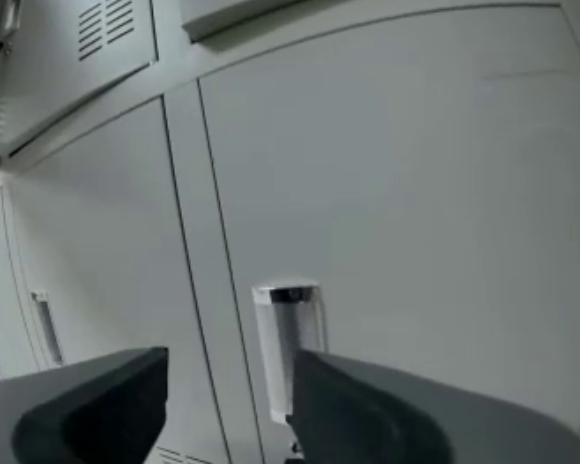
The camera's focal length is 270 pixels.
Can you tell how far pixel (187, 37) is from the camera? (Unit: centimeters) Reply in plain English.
The depth of pixel (187, 37) is 15.4 centimetres.
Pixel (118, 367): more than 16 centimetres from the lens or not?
no
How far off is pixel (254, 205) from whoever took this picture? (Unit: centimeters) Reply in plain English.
The distance from the camera to pixel (254, 205) is 15.9 centimetres.
